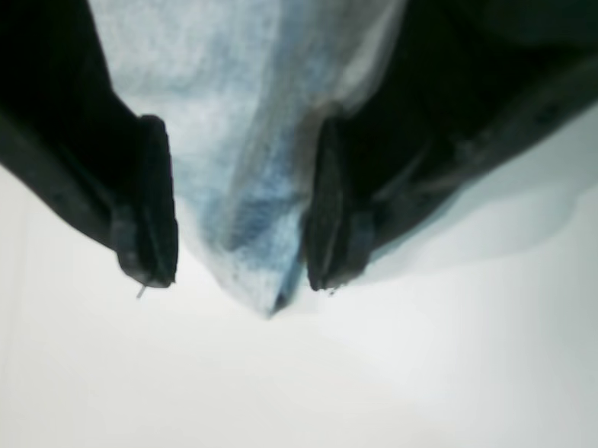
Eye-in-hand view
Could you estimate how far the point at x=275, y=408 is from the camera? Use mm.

124

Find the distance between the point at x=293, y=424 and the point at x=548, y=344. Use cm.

6.9

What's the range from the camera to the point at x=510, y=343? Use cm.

9.3

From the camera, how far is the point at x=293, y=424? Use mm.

120

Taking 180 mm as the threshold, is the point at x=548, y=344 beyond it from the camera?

No.

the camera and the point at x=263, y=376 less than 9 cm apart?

No.

